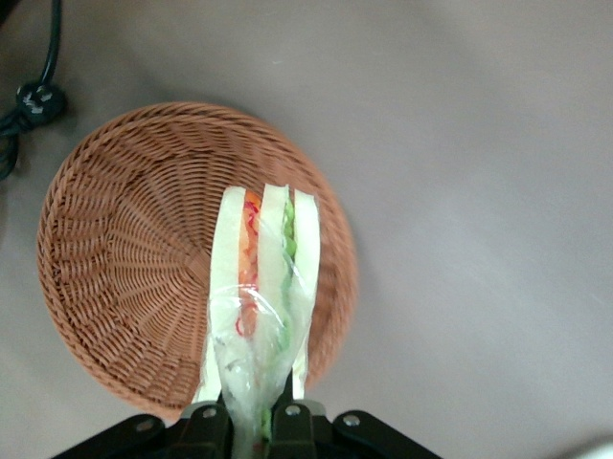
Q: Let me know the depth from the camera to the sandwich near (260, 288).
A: 14.4 cm
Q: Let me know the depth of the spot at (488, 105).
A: 32.4 cm
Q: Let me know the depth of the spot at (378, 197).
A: 34.8 cm
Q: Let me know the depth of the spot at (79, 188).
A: 33.5 cm
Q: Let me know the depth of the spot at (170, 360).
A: 38.4 cm
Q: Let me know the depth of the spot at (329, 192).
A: 29.9 cm
